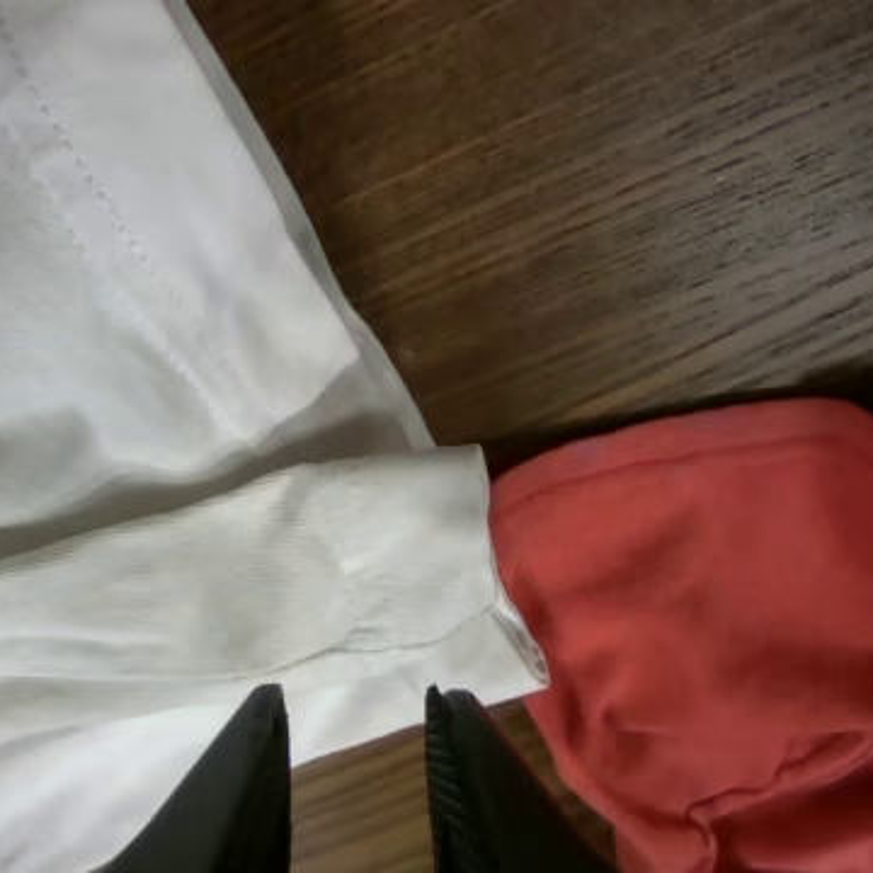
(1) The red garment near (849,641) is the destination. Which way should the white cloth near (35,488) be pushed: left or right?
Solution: right
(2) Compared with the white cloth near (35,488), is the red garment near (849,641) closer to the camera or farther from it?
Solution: farther
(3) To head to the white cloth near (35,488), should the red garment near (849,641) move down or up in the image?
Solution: up
